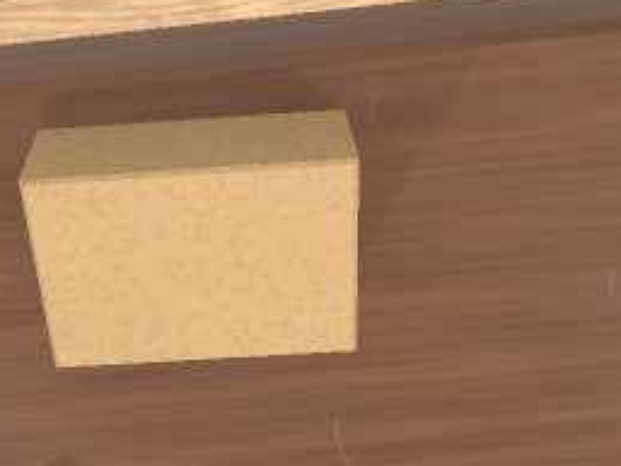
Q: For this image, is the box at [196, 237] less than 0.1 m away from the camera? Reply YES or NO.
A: NO.
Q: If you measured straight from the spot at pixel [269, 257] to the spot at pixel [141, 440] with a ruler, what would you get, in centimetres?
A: About 7.5 cm.
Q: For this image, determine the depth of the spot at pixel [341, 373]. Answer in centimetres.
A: About 22.8 cm.
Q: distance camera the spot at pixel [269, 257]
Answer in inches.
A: About 7.2 in.
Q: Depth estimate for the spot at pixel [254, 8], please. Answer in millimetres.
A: About 959 mm.
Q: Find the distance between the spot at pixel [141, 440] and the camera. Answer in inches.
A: About 9.2 in.
